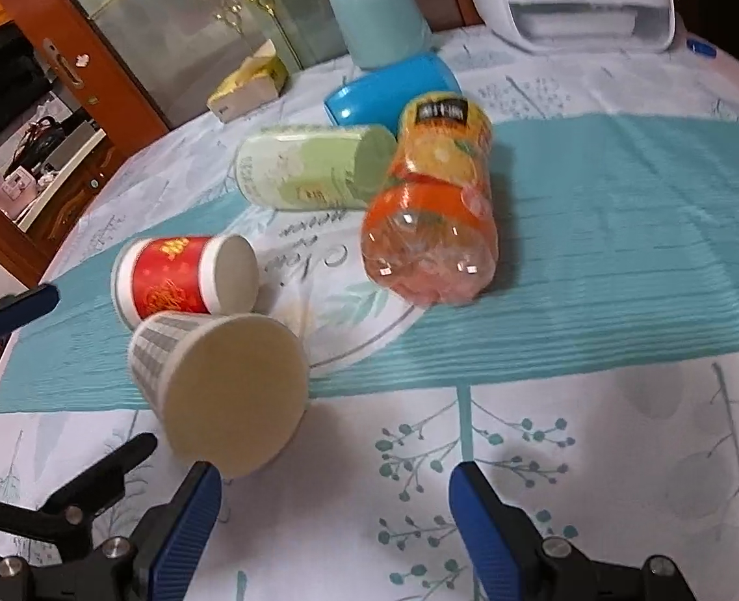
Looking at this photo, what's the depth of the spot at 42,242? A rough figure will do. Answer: From where the picture was taken, the spot at 42,242 is about 42 inches away.
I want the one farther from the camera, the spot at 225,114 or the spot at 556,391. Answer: In this photo, of the spot at 225,114 and the spot at 556,391, the more distant one is the spot at 225,114.
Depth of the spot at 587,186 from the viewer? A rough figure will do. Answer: The range from the camera to the spot at 587,186 is 9 inches.
